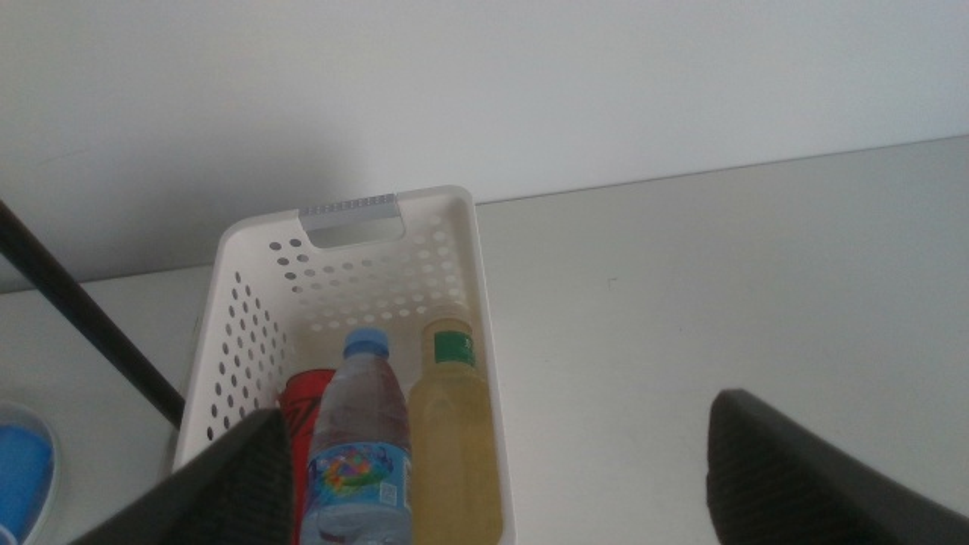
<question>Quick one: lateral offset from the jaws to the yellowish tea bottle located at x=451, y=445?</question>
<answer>2.5cm to the left</answer>
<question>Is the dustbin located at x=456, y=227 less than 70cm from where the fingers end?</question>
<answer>Yes</answer>
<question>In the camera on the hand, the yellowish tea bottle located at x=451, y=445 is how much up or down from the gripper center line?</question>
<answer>18.8cm down</answer>
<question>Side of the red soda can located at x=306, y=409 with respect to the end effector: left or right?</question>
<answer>Left</answer>
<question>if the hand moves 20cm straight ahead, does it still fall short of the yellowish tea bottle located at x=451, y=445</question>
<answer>Yes</answer>
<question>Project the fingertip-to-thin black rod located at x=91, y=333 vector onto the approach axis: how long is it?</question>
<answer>30.2cm</answer>
